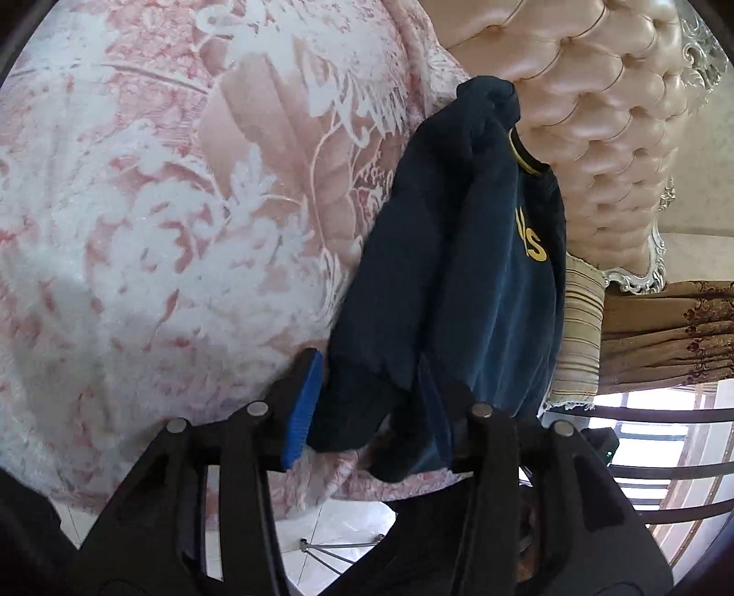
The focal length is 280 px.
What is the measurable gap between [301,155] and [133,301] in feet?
0.293

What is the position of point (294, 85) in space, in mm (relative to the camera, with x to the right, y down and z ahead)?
(-35, -98, 106)

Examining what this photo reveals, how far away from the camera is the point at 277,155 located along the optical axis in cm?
10.1

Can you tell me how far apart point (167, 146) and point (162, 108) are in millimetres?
15

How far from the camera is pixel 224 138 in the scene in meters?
0.081

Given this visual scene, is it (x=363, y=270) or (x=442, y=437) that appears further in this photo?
(x=363, y=270)

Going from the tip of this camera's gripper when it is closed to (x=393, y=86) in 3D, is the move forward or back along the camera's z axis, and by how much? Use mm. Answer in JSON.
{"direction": "forward", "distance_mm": 50}

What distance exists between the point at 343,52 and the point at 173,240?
0.159 meters

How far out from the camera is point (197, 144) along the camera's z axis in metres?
0.073

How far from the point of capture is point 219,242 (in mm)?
86

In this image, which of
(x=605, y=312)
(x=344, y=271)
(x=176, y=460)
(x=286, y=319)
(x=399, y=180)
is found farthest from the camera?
(x=605, y=312)

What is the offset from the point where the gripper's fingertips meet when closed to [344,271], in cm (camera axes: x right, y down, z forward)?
(-1.1, -4.4, 0.8)

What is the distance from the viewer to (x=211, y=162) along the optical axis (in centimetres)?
7.9

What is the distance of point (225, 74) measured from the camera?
0.075 m

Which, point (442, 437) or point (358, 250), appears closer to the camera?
point (442, 437)

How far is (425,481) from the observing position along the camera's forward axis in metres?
0.220

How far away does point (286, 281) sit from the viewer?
0.360ft

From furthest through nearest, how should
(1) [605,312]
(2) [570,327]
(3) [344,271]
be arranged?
(1) [605,312]
(2) [570,327]
(3) [344,271]

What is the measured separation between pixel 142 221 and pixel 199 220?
20 mm

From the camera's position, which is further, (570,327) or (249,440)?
(570,327)

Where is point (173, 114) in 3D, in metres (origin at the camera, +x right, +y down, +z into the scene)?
(-0.064, -0.058, 0.063)

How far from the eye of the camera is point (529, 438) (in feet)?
0.226

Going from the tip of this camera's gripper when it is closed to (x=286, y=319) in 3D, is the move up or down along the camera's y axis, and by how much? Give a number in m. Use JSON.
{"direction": "up", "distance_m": 0.023}

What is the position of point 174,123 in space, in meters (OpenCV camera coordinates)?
(-0.064, -0.055, 0.064)

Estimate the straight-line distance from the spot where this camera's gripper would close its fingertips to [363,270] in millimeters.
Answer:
48
